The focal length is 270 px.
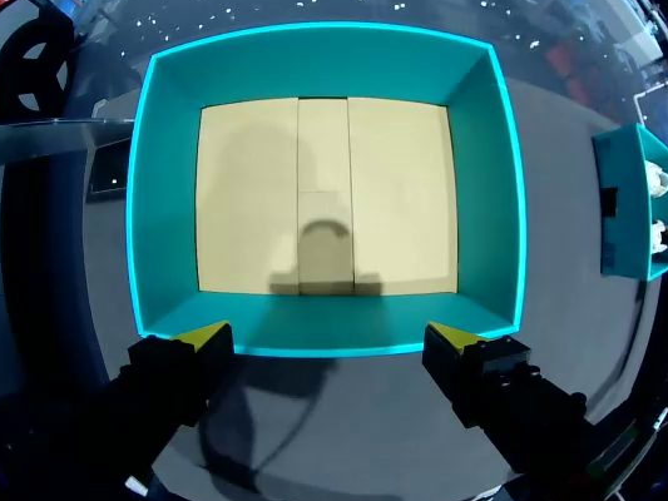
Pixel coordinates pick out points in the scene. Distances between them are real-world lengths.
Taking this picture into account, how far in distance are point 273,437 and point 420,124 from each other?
54.0 centimetres

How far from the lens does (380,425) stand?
0.361m

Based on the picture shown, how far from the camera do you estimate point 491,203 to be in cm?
24.5

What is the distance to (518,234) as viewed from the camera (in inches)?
7.97

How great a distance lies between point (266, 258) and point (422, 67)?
30.2 cm

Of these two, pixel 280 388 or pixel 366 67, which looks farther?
pixel 280 388

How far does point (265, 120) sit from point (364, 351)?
301 millimetres

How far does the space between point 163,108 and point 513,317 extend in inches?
16.86

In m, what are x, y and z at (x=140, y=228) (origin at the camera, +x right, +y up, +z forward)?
(-0.191, 0.018, 0.211)

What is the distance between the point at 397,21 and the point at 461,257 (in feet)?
1.272

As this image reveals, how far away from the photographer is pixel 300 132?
0.318 meters

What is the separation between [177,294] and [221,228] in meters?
0.106

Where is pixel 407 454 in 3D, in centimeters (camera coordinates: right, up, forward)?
(13.1, -38.0, 36.9)

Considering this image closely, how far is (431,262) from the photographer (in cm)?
33.5

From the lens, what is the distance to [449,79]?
25.2cm

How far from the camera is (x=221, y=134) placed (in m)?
0.317

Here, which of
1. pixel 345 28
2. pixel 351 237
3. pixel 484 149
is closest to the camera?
pixel 345 28

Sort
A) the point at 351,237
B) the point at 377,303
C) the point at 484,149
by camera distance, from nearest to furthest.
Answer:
the point at 484,149 < the point at 377,303 < the point at 351,237

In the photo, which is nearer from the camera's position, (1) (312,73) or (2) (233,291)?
(1) (312,73)

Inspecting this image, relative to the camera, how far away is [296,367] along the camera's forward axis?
0.351 metres

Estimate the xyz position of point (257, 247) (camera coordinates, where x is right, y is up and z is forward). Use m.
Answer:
(-0.098, 0.003, 0.332)

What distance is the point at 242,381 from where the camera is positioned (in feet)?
1.157

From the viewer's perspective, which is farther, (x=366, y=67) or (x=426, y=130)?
(x=426, y=130)
